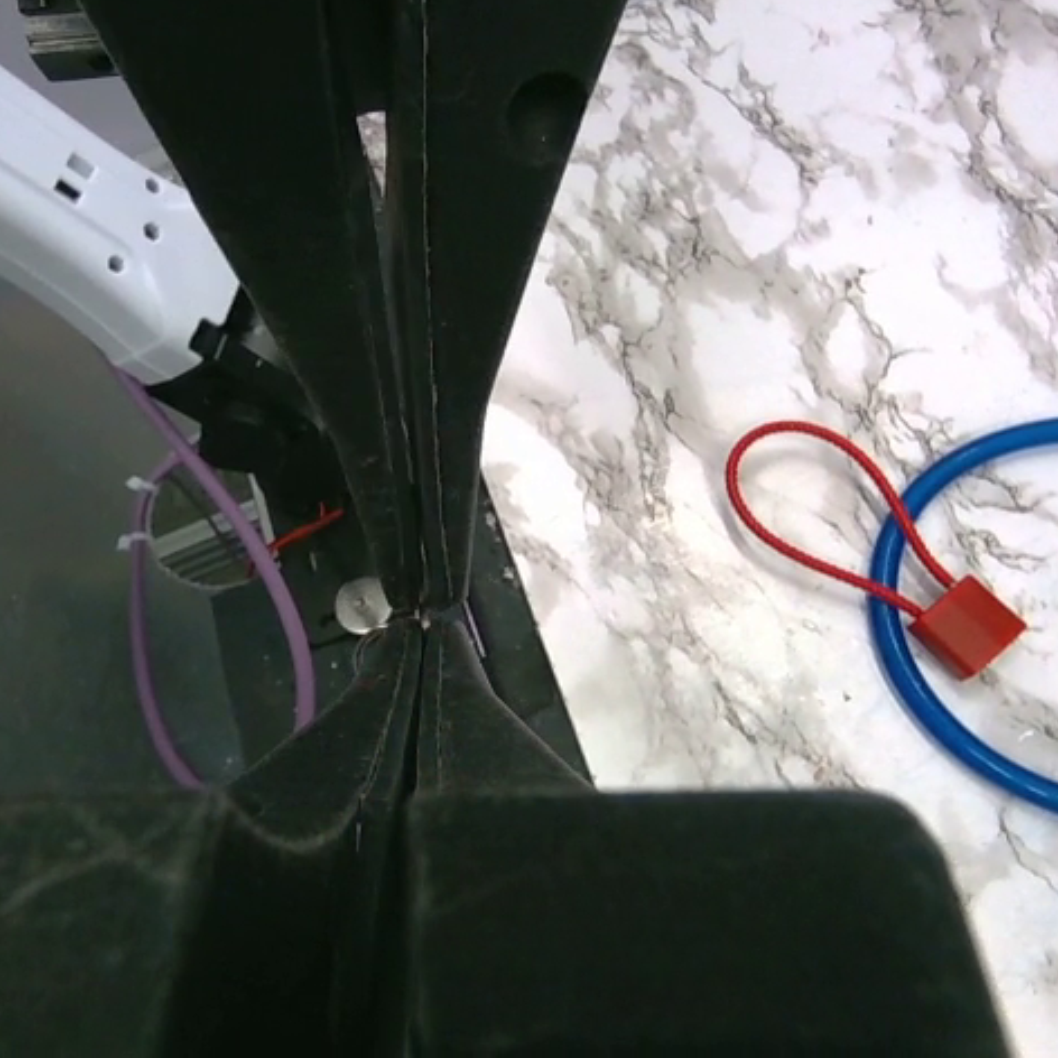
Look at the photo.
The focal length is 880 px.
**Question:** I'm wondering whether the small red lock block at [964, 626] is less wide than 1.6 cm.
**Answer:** No.

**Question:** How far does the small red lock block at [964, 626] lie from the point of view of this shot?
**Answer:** The depth of the small red lock block at [964, 626] is 359 mm.

